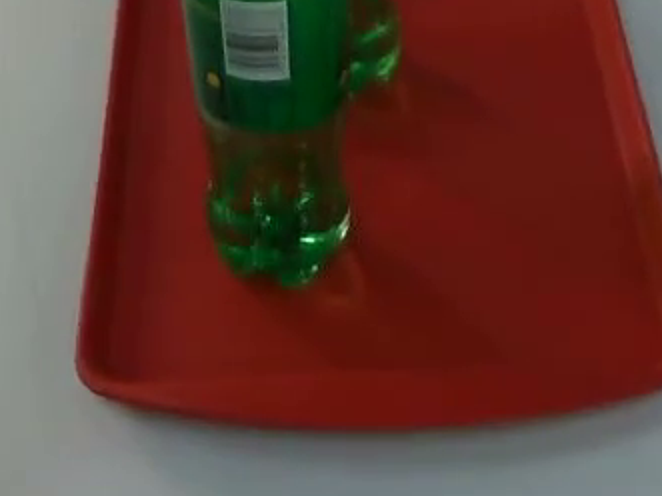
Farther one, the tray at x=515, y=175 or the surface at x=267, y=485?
The tray at x=515, y=175
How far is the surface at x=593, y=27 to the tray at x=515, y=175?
11 cm
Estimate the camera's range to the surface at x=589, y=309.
52 cm
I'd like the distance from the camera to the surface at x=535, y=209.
56 cm
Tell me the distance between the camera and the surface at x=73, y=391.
50 cm
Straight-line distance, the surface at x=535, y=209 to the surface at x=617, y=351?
9 cm
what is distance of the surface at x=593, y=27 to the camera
64 cm
